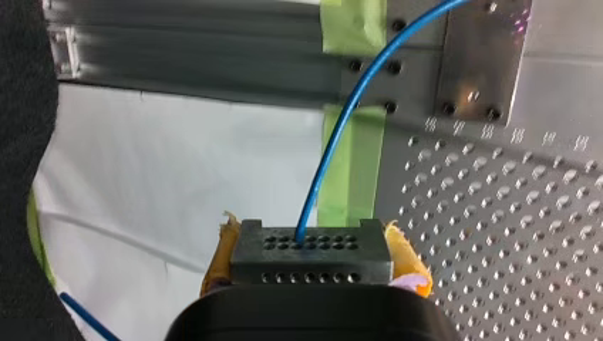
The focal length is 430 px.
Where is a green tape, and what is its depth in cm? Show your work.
Position in the image: (353, 17)
Endpoints: (322, 27), (384, 27)
Apparent size = 384 - 322 = 62 px
Physical size ≈ 4.7 cm
Distance = focal length * physical size / apparent size = 430 * 4.7 / 62 = 32.6 cm
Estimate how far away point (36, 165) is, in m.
0.506
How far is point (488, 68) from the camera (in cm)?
29.4
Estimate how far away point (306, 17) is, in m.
0.334
